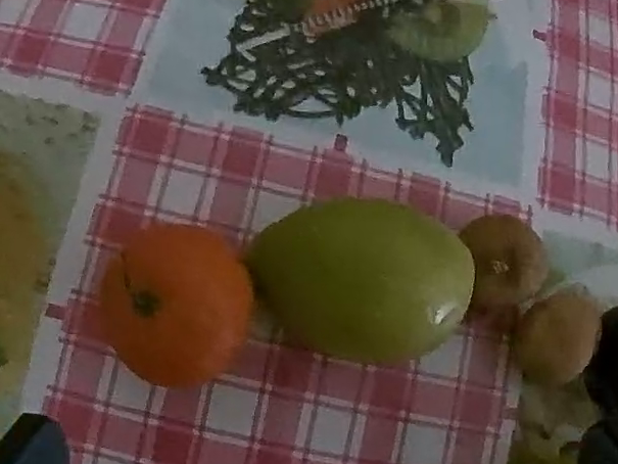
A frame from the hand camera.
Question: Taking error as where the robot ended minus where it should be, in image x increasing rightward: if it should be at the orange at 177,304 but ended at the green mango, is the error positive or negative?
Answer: positive

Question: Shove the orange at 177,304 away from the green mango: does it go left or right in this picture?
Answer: left

